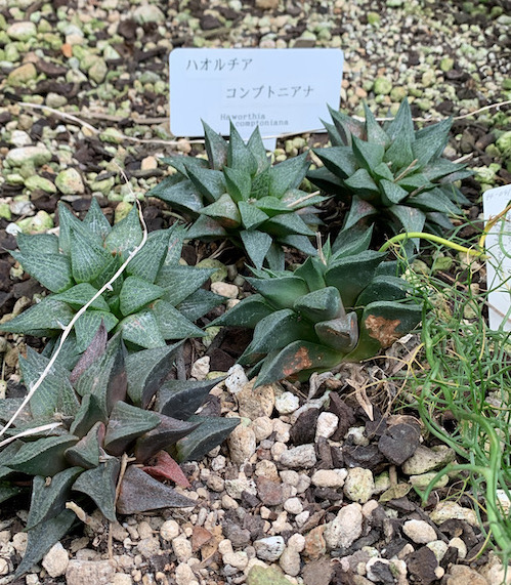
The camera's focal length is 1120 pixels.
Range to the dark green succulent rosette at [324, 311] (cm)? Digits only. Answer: 54.3
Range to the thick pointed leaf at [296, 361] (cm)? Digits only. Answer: 56.2
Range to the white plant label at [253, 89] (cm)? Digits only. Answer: 72.6
